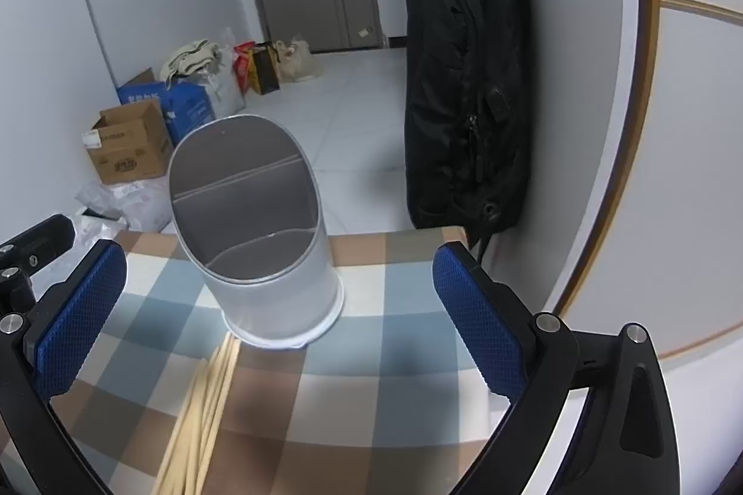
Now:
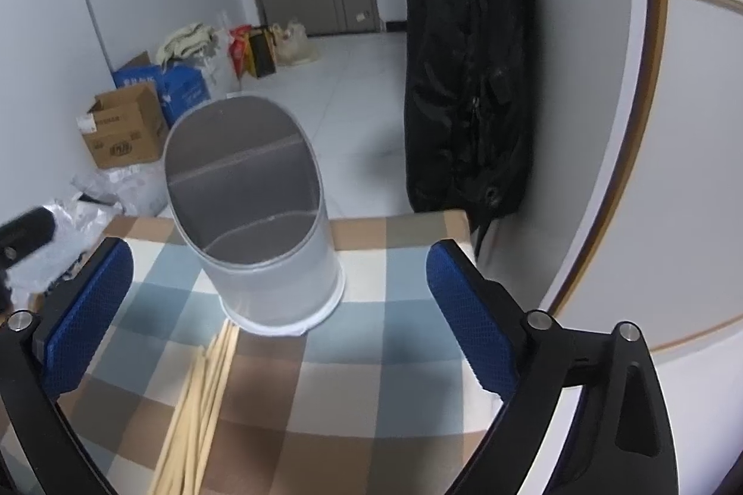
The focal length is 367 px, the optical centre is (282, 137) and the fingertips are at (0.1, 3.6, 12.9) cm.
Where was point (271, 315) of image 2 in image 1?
[272, 329]
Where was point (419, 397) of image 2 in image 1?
[417, 408]
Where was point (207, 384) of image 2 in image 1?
[209, 395]
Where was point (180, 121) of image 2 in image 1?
[184, 139]
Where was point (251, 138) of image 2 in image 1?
[254, 158]
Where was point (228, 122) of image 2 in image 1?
[231, 141]
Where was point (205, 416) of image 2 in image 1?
[207, 426]
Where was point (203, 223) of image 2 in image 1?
[206, 240]
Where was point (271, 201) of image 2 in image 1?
[272, 219]
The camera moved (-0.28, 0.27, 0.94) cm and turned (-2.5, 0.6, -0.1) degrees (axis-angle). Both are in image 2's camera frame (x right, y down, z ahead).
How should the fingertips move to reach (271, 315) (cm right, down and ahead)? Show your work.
In image 1: (272, 329)
Lens distortion: too large to triangulate
Depth by eye ≈ 25.9 cm
Right of the camera ≈ -0.8 cm
Down from the camera ≈ 13.7 cm
From the fingertips = (right, down, depth) - fingertips = (-0.8, 13.7, 25.9) - (0.1, 3.6, 12.9) = (-0.9, 10.1, 13.0) cm
If I closed now, would that point be between the fingertips? no
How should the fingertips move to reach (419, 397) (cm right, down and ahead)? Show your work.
In image 1: (417, 408)
Lens distortion: too large to triangulate
Depth by eye ≈ 20.1 cm
Right of the camera ≈ 9.9 cm
Down from the camera ≈ 18.7 cm
From the fingertips = (right, down, depth) - fingertips = (9.9, 18.7, 20.1) - (0.1, 3.6, 12.9) = (9.8, 15.1, 7.2) cm
If I closed now, would that point be between the fingertips? no
